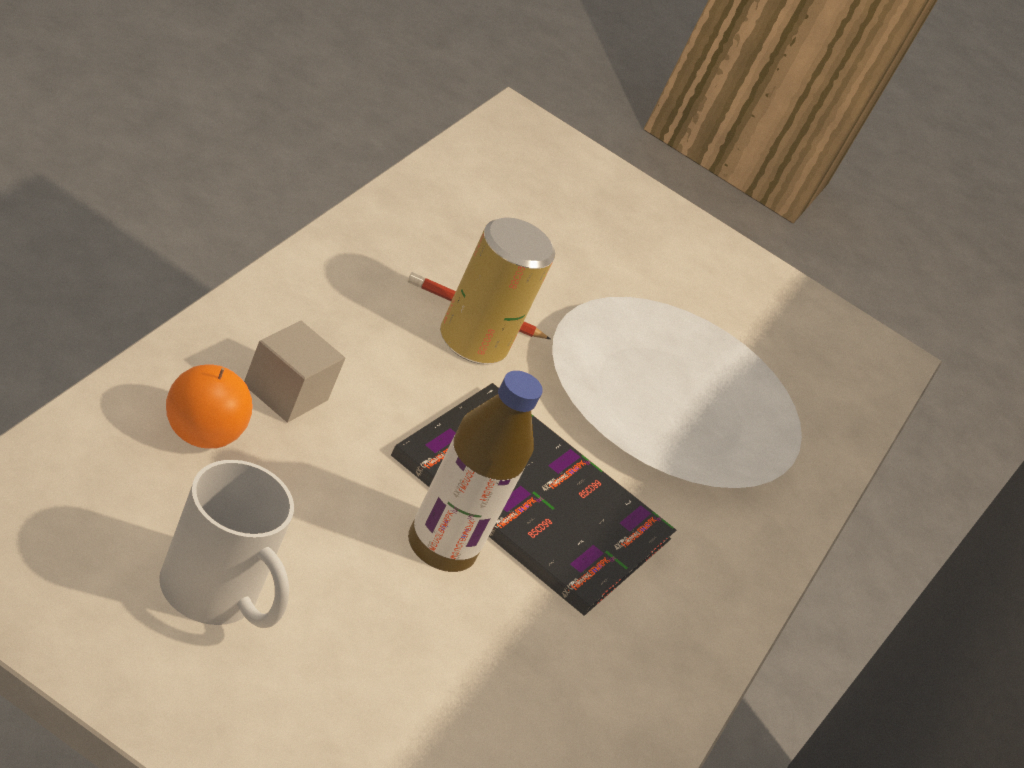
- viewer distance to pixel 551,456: 1.5 m
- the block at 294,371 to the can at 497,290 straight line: 0.2 m
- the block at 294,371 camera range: 1.4 m
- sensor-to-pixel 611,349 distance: 1.7 m
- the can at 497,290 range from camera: 1.5 m
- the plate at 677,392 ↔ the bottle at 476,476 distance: 0.4 m
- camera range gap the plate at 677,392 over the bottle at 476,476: 0.3 m
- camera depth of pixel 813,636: 2.4 m
